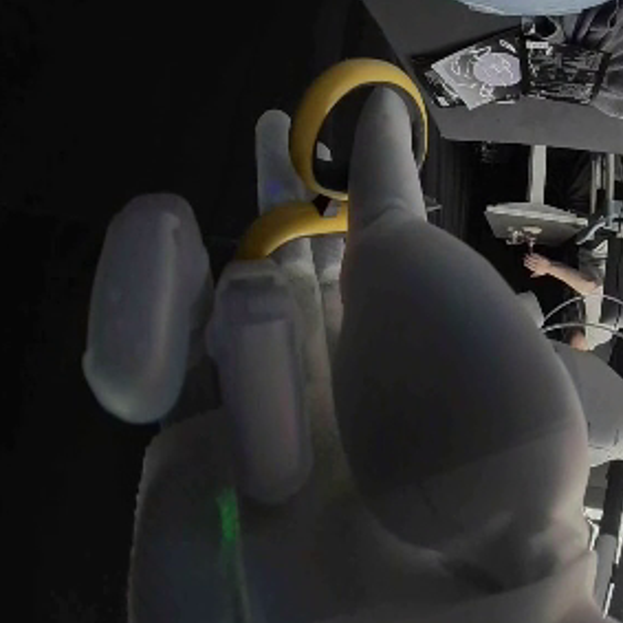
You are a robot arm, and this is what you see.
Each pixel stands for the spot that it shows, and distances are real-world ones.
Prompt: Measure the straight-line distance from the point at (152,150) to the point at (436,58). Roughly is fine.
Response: 0.49 meters.

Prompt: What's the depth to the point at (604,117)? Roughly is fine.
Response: 0.31 meters.

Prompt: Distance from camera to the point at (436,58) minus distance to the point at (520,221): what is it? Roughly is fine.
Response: -0.96 meters.

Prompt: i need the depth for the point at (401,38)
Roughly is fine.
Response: 0.34 meters.

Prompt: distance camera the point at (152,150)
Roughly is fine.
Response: 0.45 meters.

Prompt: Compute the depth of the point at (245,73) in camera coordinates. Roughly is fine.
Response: 0.55 meters.

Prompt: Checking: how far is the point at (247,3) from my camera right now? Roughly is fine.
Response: 0.49 meters.

